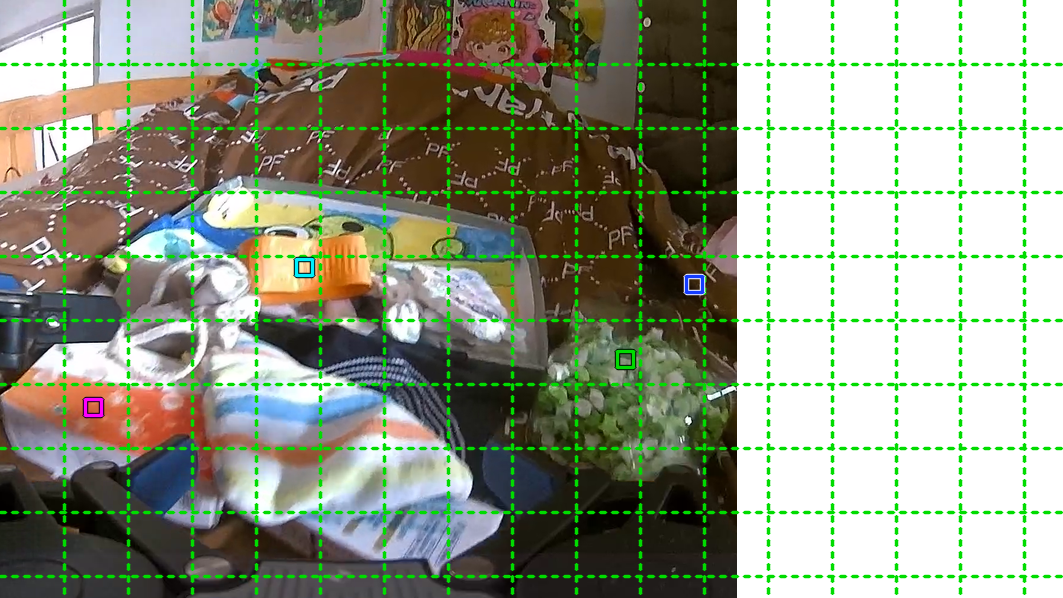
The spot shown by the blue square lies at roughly 36 centimeters from the camera.
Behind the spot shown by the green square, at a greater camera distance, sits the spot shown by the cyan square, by 8 centimeters.
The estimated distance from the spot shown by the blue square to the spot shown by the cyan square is 38 centimeters.
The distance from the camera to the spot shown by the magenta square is 19 centimeters.
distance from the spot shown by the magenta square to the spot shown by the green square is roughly 31 centimeters
